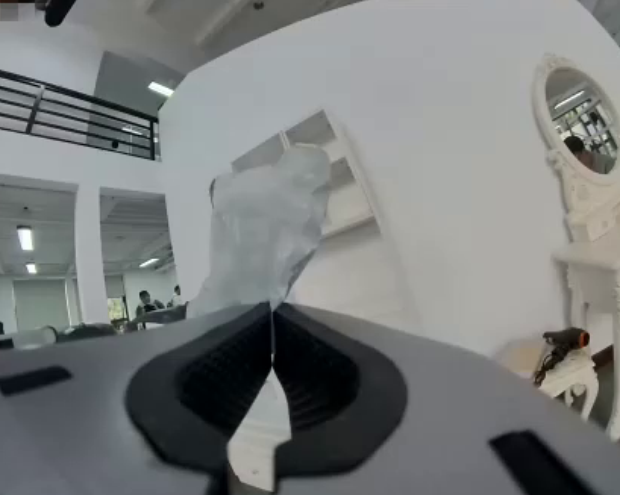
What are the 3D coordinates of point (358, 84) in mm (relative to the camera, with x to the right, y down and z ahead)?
(331, -981, 1171)

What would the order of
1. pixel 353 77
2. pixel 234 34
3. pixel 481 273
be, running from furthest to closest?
1. pixel 234 34
2. pixel 353 77
3. pixel 481 273

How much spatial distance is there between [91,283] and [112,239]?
9.860ft

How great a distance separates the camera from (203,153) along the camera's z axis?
186.7 centimetres

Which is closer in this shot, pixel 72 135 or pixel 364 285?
pixel 364 285

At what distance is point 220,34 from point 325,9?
90.18 inches

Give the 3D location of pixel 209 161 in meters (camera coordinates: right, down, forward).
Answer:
(-0.904, -0.764, 1.829)

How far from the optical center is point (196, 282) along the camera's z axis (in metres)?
2.05

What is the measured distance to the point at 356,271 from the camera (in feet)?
4.39

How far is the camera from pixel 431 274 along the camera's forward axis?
3.738 feet

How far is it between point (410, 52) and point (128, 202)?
3209 mm

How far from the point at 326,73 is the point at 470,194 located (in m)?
1.15

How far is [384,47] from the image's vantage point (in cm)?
106.4

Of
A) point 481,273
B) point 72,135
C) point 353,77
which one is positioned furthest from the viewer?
point 72,135

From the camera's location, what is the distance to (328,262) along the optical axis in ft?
4.65

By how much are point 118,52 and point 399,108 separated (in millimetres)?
4168

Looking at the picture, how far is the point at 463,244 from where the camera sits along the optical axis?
3.478 ft

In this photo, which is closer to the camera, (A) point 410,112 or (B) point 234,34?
(A) point 410,112

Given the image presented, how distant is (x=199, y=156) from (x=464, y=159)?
2.11 m

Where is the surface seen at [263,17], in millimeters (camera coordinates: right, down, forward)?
(-798, -4509, 3017)

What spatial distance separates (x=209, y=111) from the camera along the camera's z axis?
1.80m

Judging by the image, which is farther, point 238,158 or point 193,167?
point 193,167

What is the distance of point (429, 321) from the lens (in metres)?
1.16
